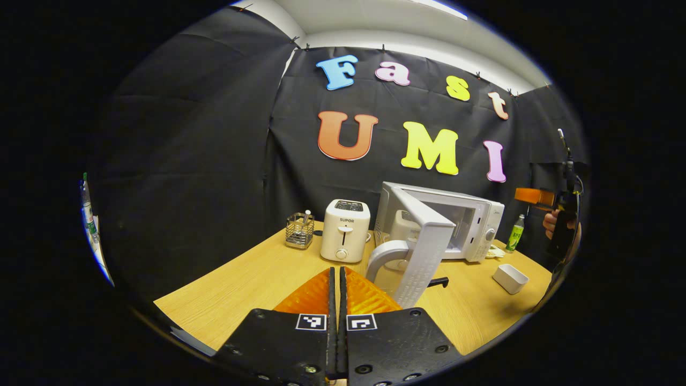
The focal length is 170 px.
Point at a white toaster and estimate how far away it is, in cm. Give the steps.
Pixel: (346, 217)
Opposite edges: (324, 228), (367, 234)
Apparent span = sqrt((367 - 324)^2 + (234 - 228)^2) = 43 px
Real span: about 11.6 cm
Distance = focal length * real span / apparent span = 170 * 11.6 / 43 = 45.9 cm
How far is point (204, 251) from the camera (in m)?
0.546
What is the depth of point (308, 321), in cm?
6.1
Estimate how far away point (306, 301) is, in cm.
9.0
